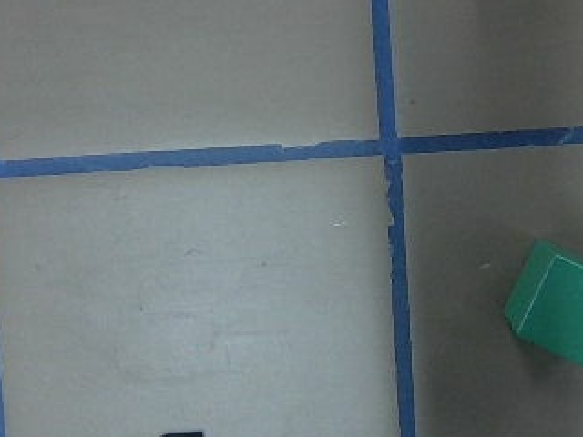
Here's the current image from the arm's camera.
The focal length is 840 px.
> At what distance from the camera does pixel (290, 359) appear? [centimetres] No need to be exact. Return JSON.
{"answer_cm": 51}
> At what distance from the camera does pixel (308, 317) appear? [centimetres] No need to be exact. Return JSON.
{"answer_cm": 50}
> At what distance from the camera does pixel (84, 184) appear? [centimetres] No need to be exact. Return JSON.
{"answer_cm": 50}
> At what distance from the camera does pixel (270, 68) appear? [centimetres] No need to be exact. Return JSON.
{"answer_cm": 48}
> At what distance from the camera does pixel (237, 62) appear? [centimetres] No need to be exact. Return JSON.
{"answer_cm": 48}
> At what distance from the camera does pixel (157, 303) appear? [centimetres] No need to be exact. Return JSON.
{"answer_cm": 51}
